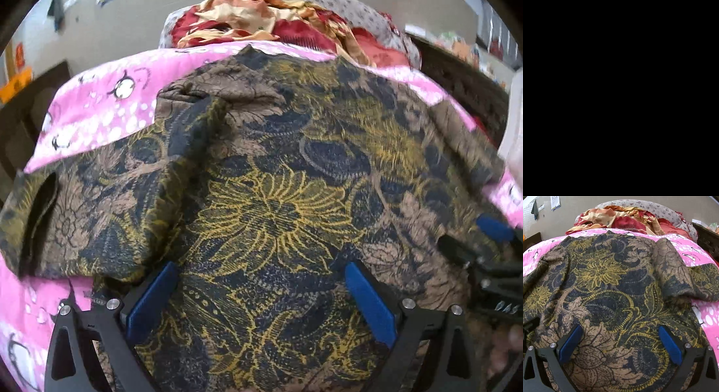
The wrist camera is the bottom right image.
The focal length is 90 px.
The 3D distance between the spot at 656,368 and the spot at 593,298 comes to 0.13 metres.
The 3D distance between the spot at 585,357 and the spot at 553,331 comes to 0.06 metres.
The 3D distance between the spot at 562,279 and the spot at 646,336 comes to 0.18 metres.
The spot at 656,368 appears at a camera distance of 0.07 metres.
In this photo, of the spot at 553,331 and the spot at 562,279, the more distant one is the spot at 562,279.
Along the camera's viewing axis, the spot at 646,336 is 0.10 metres out.
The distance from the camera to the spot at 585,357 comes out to 0.08 metres.
